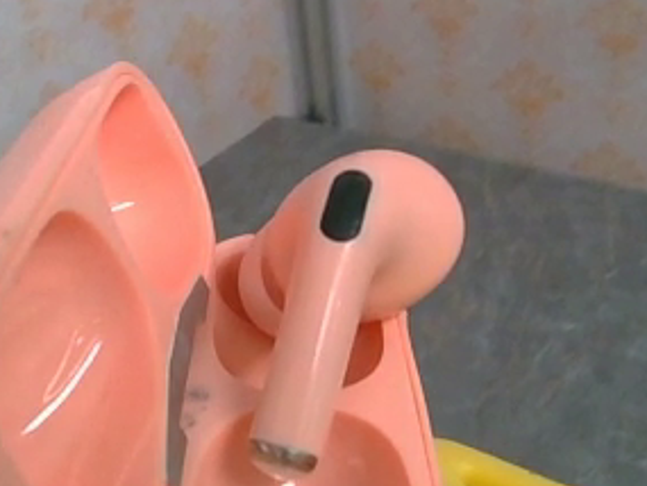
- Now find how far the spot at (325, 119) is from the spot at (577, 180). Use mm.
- Best guess: 260 mm.
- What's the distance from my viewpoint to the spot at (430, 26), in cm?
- Looks like 74.3 cm.
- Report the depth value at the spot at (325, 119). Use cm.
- Maybe 83.1 cm.
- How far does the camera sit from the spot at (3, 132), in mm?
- Approximately 563 mm.
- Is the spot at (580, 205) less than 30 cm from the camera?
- Nope.
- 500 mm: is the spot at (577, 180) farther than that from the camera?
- Yep.
